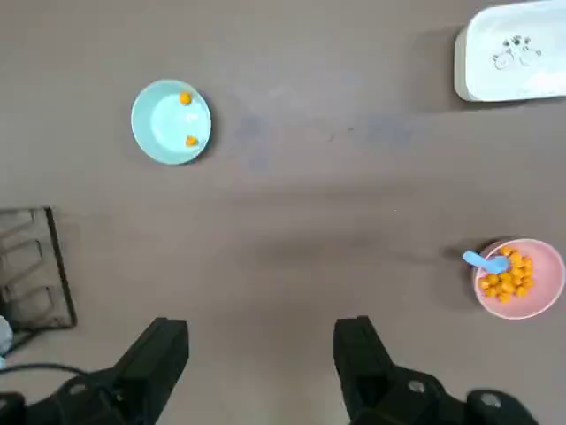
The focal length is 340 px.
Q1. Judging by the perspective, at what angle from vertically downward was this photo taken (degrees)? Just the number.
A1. 12

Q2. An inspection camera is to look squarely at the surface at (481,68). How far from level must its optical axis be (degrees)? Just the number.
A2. 87

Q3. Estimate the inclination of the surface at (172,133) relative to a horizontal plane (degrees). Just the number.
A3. 2

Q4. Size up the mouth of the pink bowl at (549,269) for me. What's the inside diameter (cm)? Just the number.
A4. 12.8

